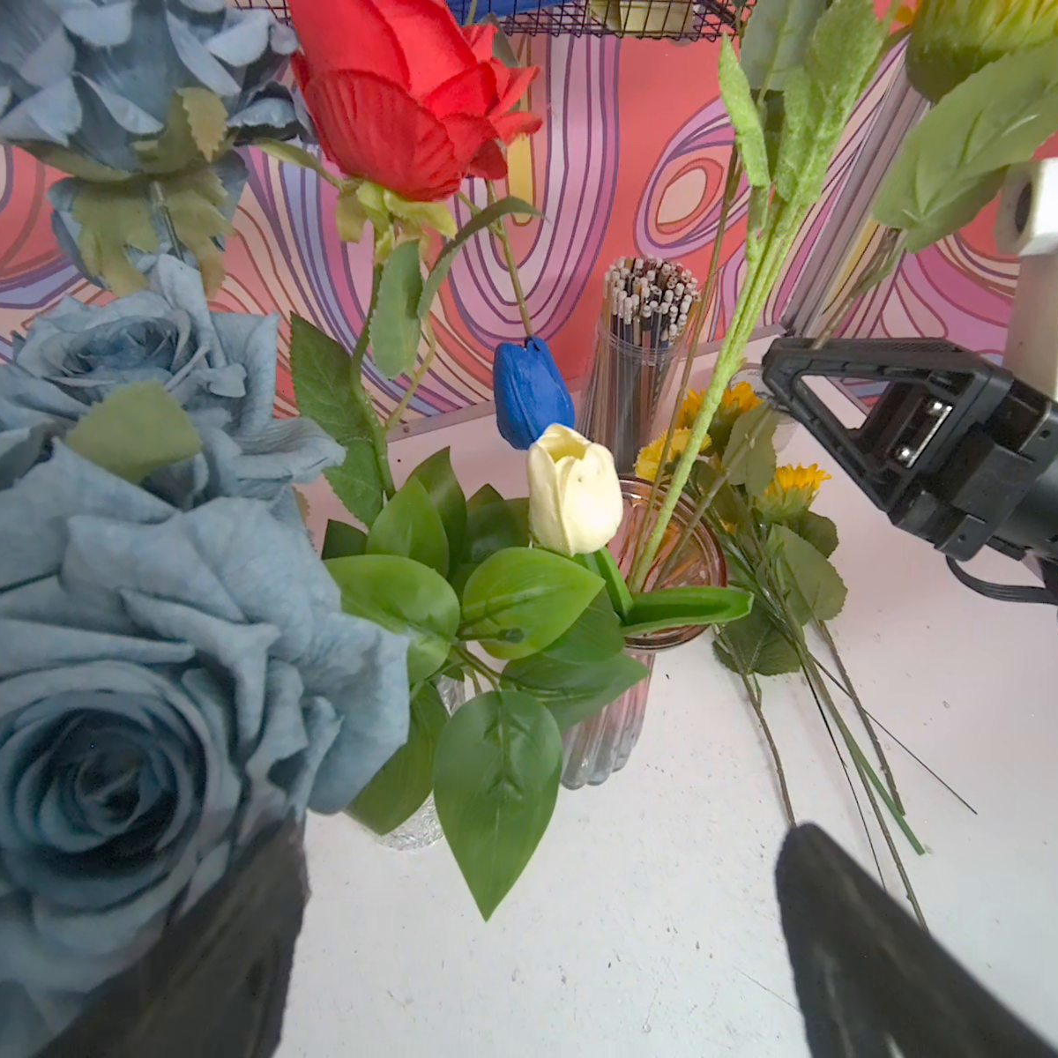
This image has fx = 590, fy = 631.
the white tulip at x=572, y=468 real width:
30 millimeters.
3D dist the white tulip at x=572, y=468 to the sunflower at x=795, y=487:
435 millimeters.
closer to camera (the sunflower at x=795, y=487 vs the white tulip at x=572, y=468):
The white tulip.
